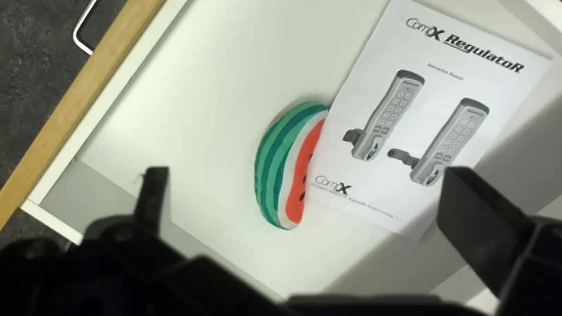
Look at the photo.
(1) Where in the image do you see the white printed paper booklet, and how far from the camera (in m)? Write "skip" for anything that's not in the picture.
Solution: (421,119), 0.461 metres
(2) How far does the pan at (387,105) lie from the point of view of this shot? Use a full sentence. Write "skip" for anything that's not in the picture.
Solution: skip
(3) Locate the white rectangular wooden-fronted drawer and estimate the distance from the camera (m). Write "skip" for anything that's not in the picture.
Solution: (211,57), 0.466 metres
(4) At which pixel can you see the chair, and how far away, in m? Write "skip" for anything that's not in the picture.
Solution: skip
